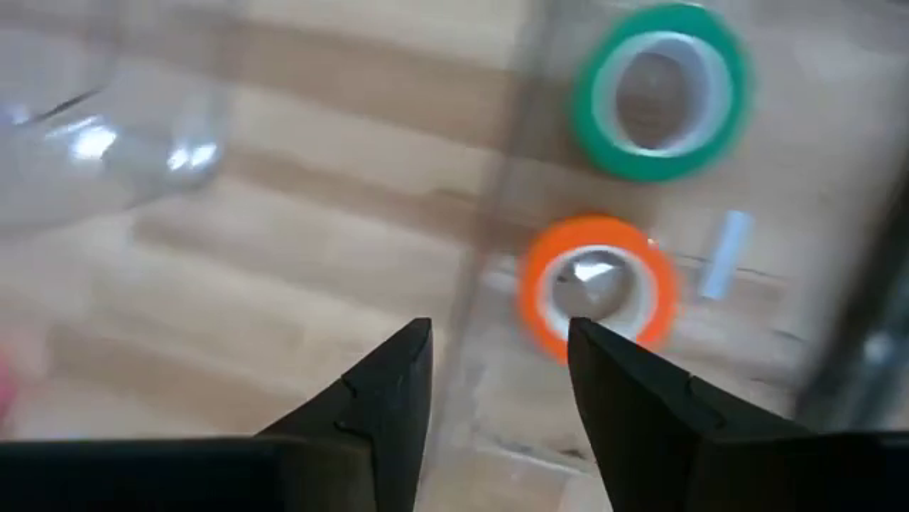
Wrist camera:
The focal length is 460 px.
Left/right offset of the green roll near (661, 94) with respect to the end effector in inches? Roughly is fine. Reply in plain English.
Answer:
The side-to-side move that centers the gripper on the green roll near (661, 94) is 3 in right.
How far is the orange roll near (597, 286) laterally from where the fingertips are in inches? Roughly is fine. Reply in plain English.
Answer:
Centering the tool tip on the orange roll near (597, 286) calls for a sideways translation of 2 in right.
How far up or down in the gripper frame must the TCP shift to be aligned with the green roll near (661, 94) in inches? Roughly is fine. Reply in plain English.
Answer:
Viewed through the wrist-mounted camera, the green roll near (661, 94) is displaced vertically from the gripper's boresight by 2 in up.
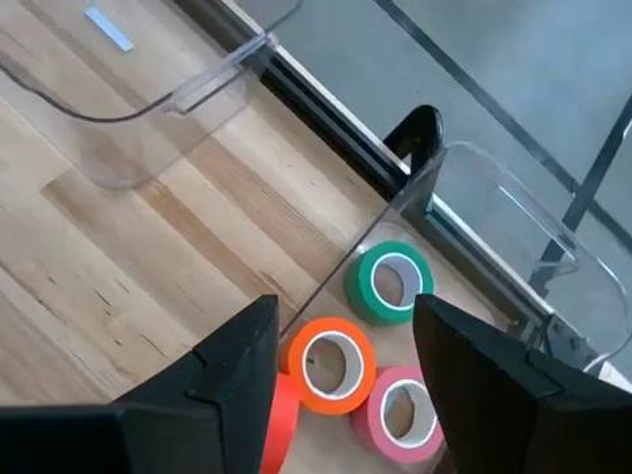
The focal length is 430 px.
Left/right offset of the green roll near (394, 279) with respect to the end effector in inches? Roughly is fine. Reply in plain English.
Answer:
The side-to-side move that centers the gripper on the green roll near (394, 279) is 2 in right.
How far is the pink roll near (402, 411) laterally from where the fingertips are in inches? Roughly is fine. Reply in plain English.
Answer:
Centering the tool tip on the pink roll near (402, 411) calls for a sideways translation of 2 in right.
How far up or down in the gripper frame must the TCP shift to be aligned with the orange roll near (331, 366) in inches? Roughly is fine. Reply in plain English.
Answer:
Viewed through the wrist-mounted camera, the orange roll near (331, 366) is displaced vertically from the gripper's boresight by 5 in down.
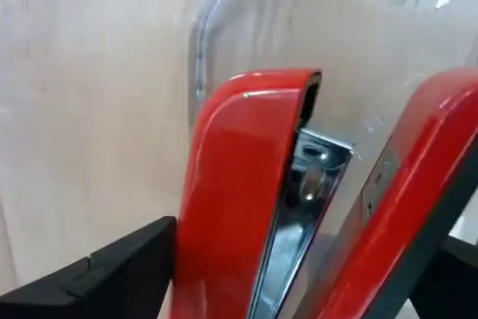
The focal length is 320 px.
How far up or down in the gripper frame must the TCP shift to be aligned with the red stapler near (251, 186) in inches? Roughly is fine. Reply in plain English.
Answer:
Viewed through the wrist-mounted camera, the red stapler near (251, 186) is displaced vertically from the gripper's boresight by 1 in up.
